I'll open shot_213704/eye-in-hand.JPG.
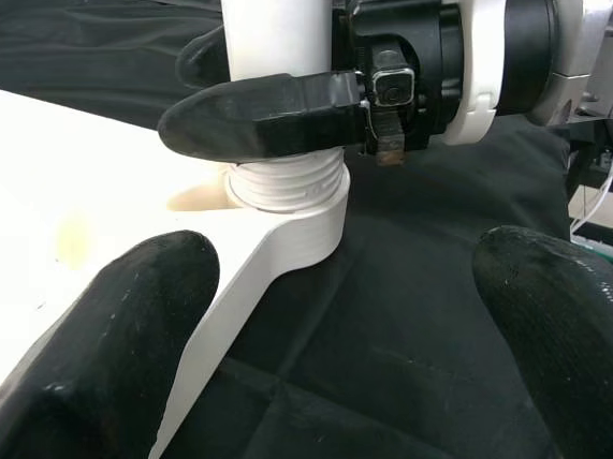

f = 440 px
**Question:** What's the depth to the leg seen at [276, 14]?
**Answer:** 12.8 cm.

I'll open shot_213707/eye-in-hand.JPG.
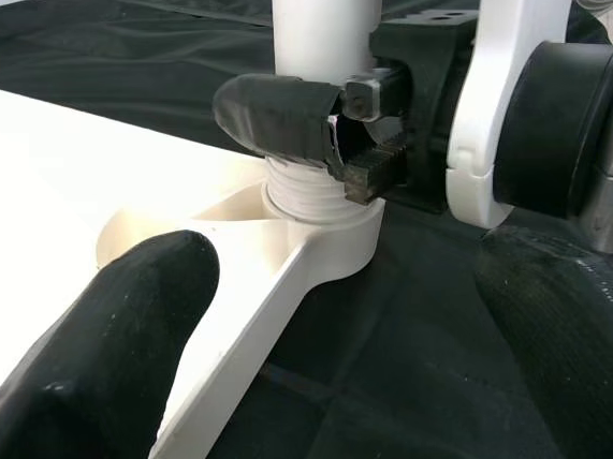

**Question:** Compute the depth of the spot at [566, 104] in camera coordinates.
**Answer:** 9.9 cm.

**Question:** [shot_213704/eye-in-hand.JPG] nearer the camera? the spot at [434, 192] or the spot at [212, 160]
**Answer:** The spot at [212, 160].

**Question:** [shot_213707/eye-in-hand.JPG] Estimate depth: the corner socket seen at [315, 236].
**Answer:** 19.4 cm.

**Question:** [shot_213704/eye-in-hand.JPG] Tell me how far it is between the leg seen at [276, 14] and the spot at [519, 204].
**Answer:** 18.6 cm.

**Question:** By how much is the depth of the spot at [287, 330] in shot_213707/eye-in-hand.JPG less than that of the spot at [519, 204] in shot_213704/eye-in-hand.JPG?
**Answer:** 4.8 cm.

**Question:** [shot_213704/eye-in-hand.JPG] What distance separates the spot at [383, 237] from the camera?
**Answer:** 23.2 cm.

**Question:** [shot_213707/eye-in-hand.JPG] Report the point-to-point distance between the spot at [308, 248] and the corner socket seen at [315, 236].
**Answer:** 0.6 cm.

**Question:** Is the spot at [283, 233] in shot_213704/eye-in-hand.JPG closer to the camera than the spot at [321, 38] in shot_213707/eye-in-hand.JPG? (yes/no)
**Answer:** No.

